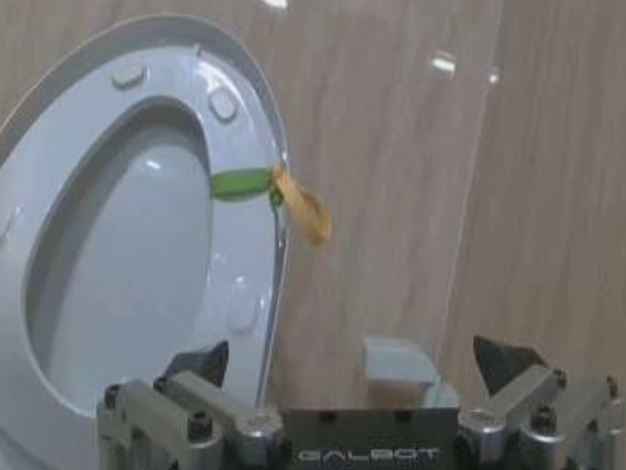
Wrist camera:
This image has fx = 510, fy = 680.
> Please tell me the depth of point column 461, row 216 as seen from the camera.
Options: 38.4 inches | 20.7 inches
38.4 inches
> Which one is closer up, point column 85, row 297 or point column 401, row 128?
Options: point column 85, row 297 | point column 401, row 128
point column 85, row 297
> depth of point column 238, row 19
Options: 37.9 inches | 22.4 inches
37.9 inches
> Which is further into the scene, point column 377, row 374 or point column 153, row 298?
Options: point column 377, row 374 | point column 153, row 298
point column 377, row 374
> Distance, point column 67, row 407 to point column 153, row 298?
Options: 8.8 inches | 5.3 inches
5.3 inches
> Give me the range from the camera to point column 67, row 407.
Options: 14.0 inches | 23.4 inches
23.4 inches
